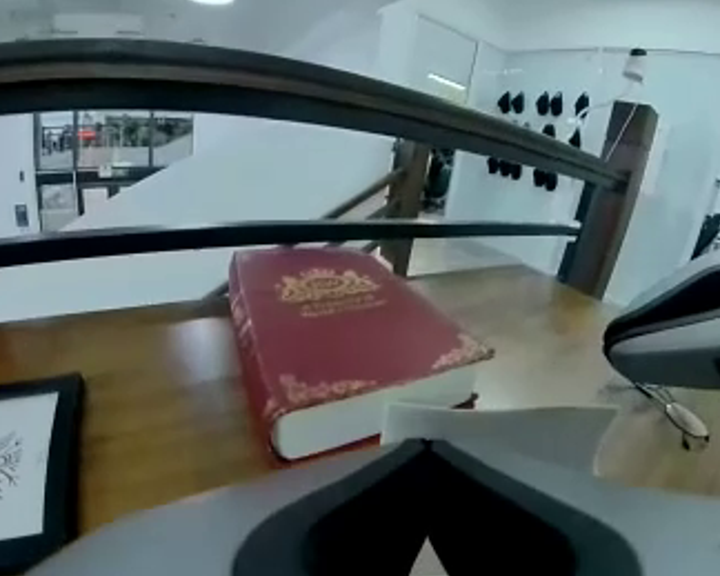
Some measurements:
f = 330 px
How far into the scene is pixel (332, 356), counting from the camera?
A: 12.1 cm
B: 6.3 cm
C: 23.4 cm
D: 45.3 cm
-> C
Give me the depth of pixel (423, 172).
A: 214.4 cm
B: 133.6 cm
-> A
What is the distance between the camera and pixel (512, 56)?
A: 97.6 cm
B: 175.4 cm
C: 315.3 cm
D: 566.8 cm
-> C
